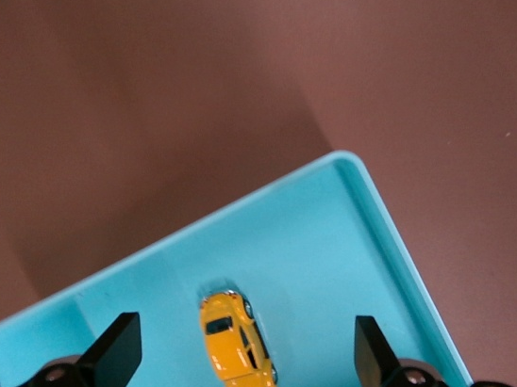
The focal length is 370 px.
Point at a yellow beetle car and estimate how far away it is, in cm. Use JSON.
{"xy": [238, 353], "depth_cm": 30.8}
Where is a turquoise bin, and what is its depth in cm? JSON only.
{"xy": [311, 246], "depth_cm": 32.6}
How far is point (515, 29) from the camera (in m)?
0.282
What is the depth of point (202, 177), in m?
0.333
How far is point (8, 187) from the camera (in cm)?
36.3
